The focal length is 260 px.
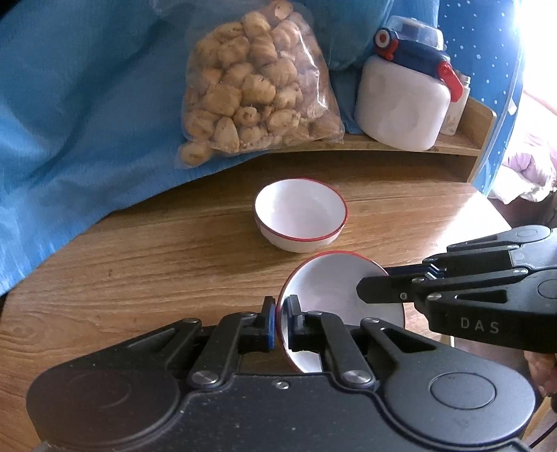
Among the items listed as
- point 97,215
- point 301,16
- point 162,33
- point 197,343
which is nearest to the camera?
point 197,343

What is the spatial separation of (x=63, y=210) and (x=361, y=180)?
0.393m

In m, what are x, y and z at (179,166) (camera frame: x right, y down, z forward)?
(-0.093, -0.068, 0.221)

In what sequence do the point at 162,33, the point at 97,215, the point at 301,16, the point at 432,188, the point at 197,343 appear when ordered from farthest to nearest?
the point at 432,188
the point at 97,215
the point at 162,33
the point at 301,16
the point at 197,343

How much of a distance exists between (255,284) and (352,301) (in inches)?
3.54

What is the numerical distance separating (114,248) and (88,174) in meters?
0.093

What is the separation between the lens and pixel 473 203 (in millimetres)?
329

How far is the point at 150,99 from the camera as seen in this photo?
0.828 feet

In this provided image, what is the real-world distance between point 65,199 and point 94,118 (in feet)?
0.340

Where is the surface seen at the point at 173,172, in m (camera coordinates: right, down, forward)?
(-0.106, -0.066, 0.236)

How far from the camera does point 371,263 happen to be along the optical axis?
0.544 ft

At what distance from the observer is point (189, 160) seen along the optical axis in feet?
0.716

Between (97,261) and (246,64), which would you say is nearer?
(246,64)

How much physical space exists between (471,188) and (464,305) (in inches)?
15.06

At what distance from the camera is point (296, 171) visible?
13.70 inches

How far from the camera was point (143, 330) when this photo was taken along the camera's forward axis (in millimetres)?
187

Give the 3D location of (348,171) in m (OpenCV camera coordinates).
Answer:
(0.096, -0.096, 0.355)

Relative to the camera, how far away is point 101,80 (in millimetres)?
201

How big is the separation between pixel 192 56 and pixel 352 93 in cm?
19.7

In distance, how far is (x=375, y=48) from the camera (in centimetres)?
21.4

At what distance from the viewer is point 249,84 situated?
7.56 inches

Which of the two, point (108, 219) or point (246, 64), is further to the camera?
point (108, 219)

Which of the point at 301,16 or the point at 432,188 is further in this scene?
the point at 432,188
